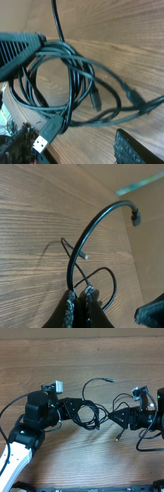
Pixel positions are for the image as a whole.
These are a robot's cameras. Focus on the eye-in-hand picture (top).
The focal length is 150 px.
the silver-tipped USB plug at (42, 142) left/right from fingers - left by 0.036 meters
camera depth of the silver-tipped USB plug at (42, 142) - 0.157 meters
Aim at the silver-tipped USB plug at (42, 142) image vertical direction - down
